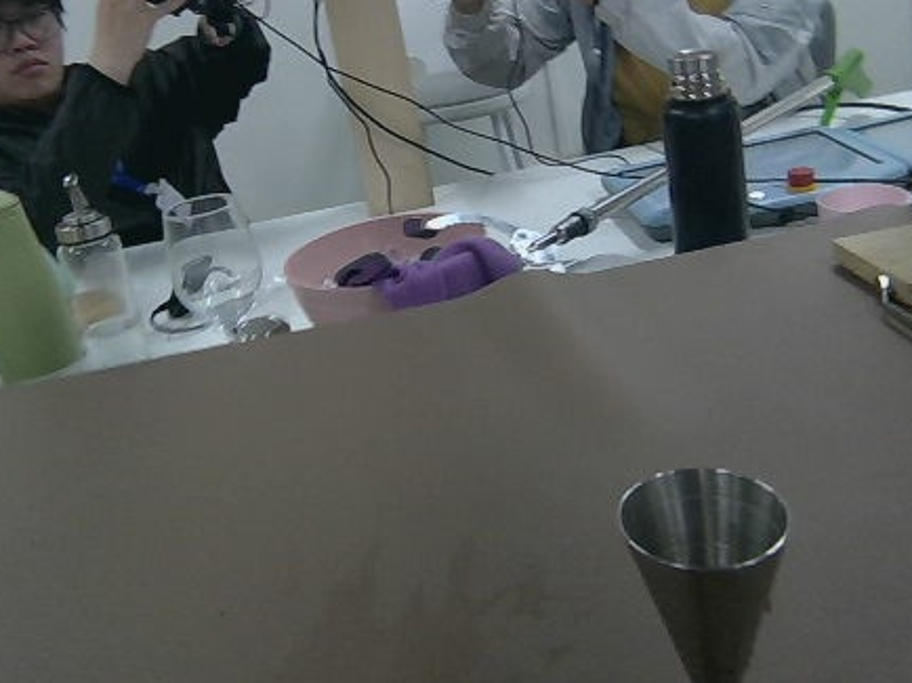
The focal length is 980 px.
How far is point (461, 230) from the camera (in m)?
0.92
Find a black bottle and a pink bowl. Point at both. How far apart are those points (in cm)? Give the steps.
Black bottle: at (702, 122), depth ≈ 86.3 cm
Pink bowl: at (324, 249), depth ≈ 99.0 cm
Difference in the image plane ≈ 36.3 cm
Depth difference = 99.0 - 86.3 = 12.7 cm
Straight-line distance = √(difference in the image plane² + depth difference²) = √(36.3² + 12.7²) = 38.5 cm
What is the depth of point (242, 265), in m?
0.81
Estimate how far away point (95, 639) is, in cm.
45.1
